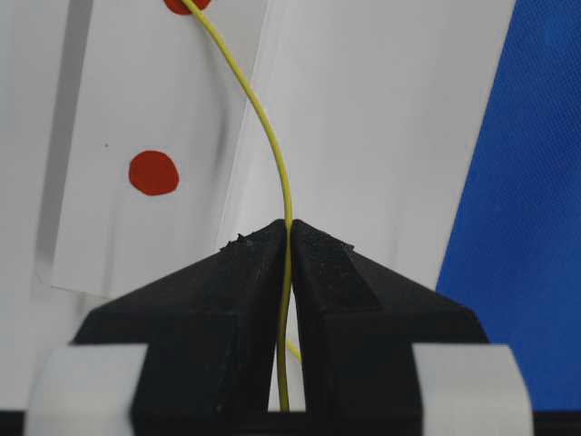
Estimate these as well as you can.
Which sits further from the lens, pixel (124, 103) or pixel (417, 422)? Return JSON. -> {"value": "pixel (124, 103)"}
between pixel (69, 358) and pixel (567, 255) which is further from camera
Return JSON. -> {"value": "pixel (567, 255)"}
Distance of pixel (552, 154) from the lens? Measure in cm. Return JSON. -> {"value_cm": 22.6}
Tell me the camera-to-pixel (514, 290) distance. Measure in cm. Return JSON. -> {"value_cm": 23.6}
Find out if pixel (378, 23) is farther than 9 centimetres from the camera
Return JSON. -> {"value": true}
